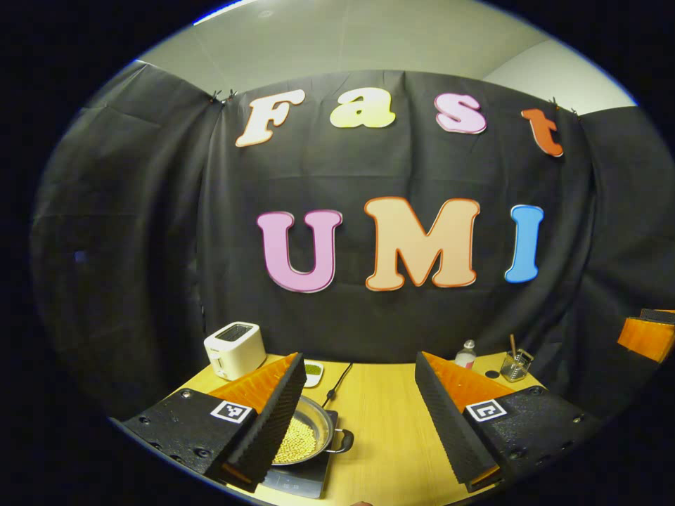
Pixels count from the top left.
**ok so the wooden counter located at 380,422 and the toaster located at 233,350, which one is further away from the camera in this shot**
toaster

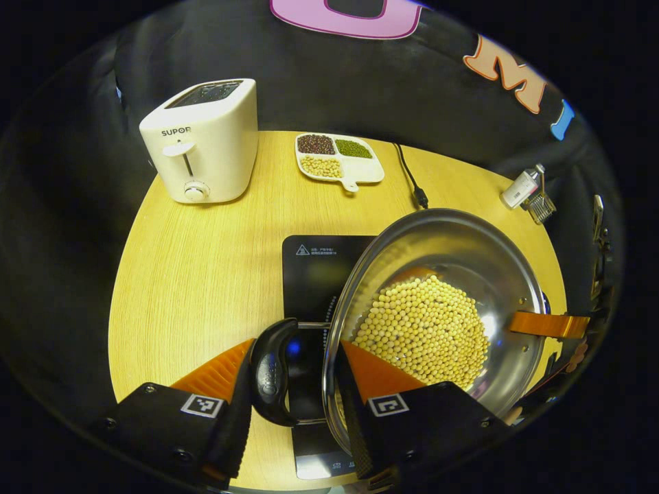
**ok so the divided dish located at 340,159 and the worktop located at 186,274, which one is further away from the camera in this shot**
divided dish

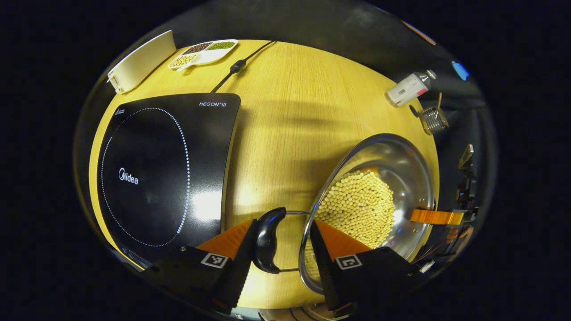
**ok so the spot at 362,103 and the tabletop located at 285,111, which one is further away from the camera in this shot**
spot at 362,103

